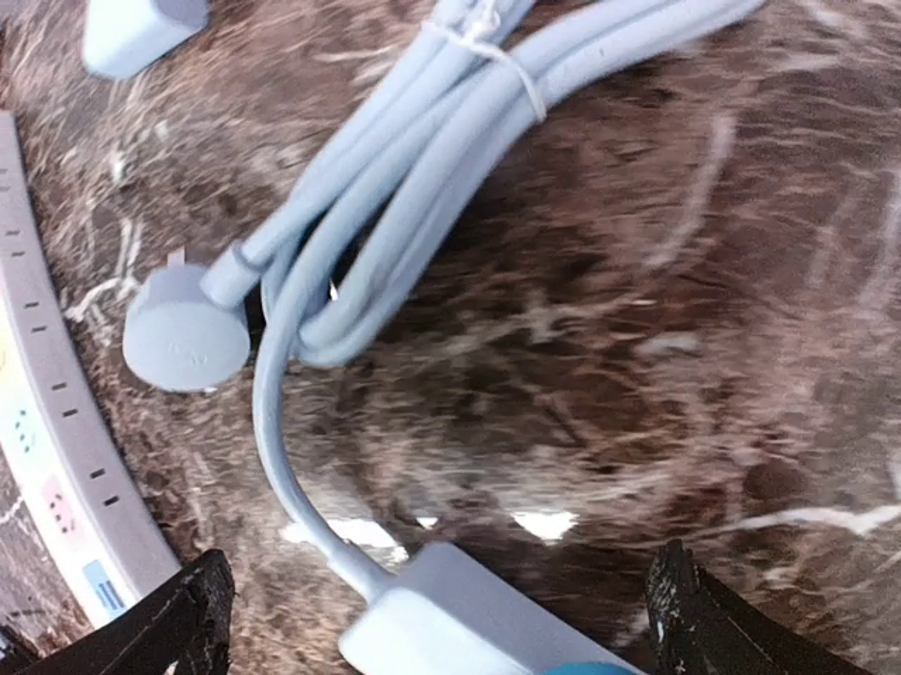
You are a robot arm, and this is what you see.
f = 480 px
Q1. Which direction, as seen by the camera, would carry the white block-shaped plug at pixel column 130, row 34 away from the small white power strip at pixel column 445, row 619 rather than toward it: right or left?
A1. left

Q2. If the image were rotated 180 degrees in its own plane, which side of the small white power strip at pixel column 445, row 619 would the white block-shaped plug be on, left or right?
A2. right

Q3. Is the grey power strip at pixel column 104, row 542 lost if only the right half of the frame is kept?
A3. yes

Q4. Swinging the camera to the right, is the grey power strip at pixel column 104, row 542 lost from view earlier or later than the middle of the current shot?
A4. earlier

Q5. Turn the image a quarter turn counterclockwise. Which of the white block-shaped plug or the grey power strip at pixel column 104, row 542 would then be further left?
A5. the white block-shaped plug

